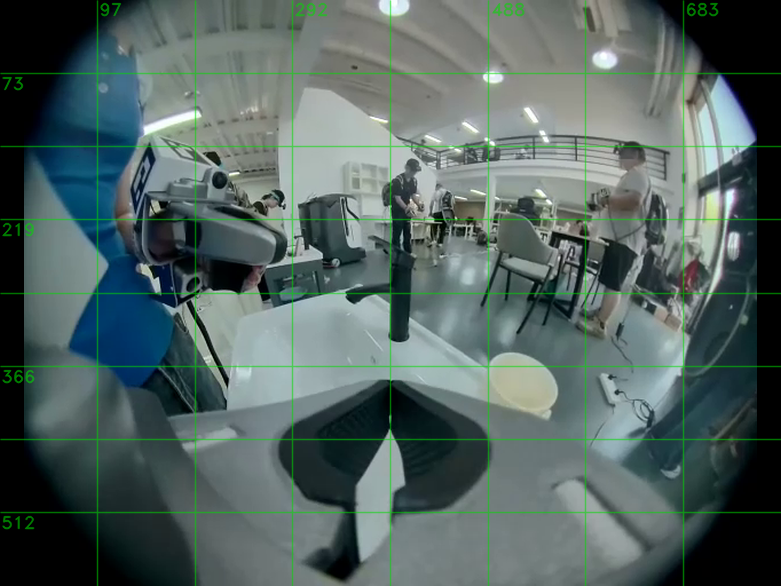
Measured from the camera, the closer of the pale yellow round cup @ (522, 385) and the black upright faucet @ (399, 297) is the pale yellow round cup.
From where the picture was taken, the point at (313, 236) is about 8.1 feet away.
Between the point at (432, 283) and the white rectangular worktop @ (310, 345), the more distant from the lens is the point at (432, 283).
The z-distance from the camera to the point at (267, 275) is 3.0 feet.
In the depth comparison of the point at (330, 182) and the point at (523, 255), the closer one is the point at (523, 255).
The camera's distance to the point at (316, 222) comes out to 7.7 feet.
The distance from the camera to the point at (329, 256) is 7.9 feet.
